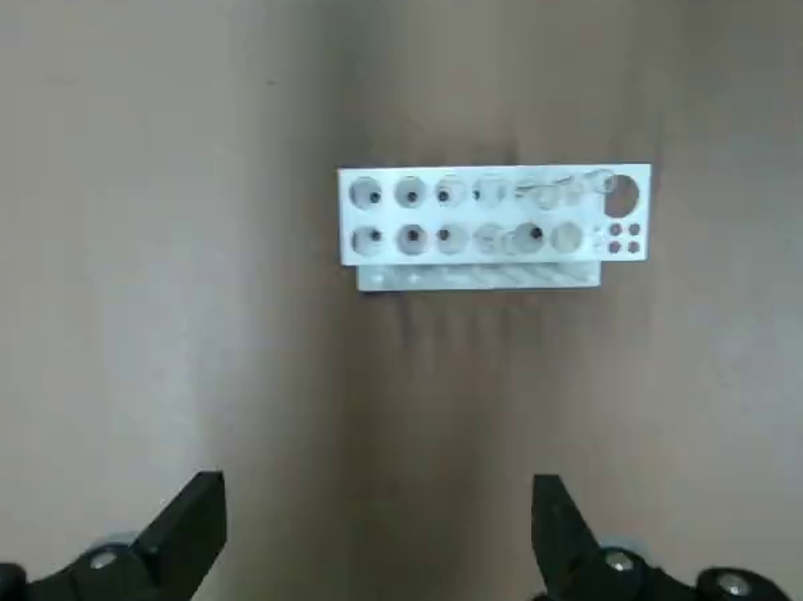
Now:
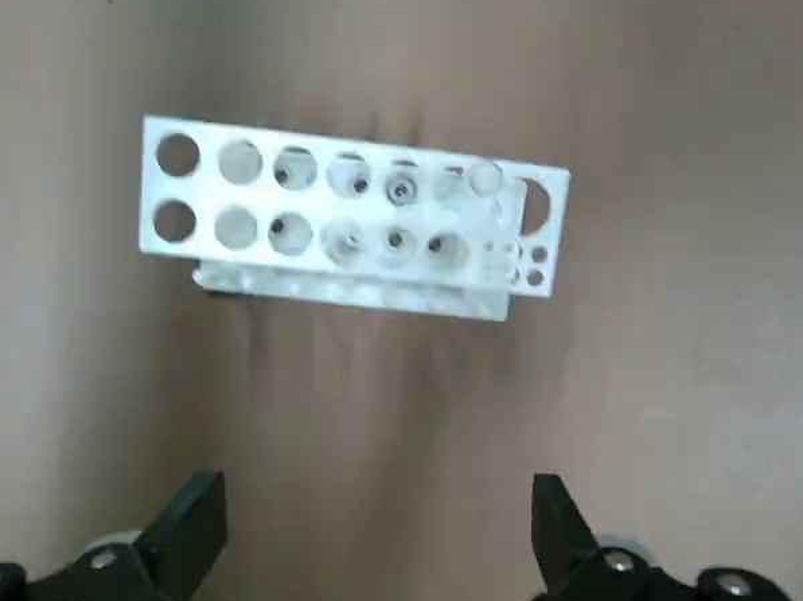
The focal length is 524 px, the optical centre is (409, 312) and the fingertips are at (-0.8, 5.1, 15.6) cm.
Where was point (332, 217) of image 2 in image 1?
[482, 222]
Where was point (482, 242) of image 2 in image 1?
[591, 227]
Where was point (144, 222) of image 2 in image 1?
[345, 244]
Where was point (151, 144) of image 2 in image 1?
[345, 188]
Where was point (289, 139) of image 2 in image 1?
[445, 170]
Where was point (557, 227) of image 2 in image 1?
[646, 207]
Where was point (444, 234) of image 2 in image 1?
[562, 224]
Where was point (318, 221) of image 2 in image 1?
[471, 227]
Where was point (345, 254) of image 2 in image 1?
[492, 249]
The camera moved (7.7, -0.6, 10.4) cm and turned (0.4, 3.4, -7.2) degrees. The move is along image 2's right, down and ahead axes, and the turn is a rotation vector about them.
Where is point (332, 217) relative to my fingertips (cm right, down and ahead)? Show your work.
Match in image 1: (482, 222)
Lens distortion: small
With the camera's turn undone = (482, 222) rotated by (-0.4, -3.4, 7.2) degrees = (461, 234)
Shift in x = 461 − 332 = 129 px
Pixels from centre = 461 − 409 = 52 px
Depth = (focal length × move right − pixels from centre × move ahead) / shift = (524 × 7.7 − 52 × 10.4) / 129 = (4034.8 − 540.8) / 129 = 3494 / 129 = 27.1 cm
Right of the camera = (x − centre x) × depth / focal length = (332 − 409) × 27.1 / 524 = -4.0 cm
Down from the camera = (y − centre y) × depth / focal length = (217 − 312) × 27.1 / 524 = -4.9 cm
Offset = (right, down, depth) − fingertips = (-4.0, -4.9, 27.1) − (-0.8, 5.1, 15.6) = (-3.2, -10.0, 11.5) cm
Is that point where the fingertips would close? no
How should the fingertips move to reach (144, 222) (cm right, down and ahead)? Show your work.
Match in image 1: (345, 244)
Lens distortion: small
With the camera's turn undone = (345, 244) rotated by (-0.4, -3.4, 7.2) degrees = (322, 238)
Shift in x = 322 − 144 = 178 px
Pixels from centre = 322 − 409 = -87 px
Depth = (focal length × move right − pixels from centre × move ahead) / shift = (524 × 7.7 − (-87) × 10.4) / 178 = (4034.8 − (-904.8)) / 178 = 4939.6 / 178 = 27.8 cm
Right of the camera = (x − centre x) × depth / focal length = (144 − 409) × 27.8 / 524 = -14.1 cm
Down from the camera = (y − centre y) × depth / focal length = (222 − 312) × 27.8 / 524 = -4.8 cm
Offset = (right, down, depth) − fingertips = (-14.1, -4.8, 27.8) − (-0.8, 5.1, 15.6) = (-13.3, -9.9, 12.2) cm
Is that point where the fingertips would close? no
